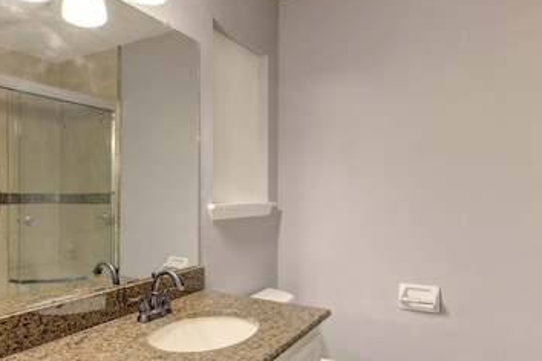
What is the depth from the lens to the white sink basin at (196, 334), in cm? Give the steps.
Opposite edges: (147, 339), (258, 329)
True size across the view: about 37.9 cm
Size in the image = sqrt((258 - 147)^2 + (339 - 329)^2) = 111 px
Focal length: about 410 px
Distance = focal length * true size / size in the image = 410 * 37.9 / 111 = 140.0 cm
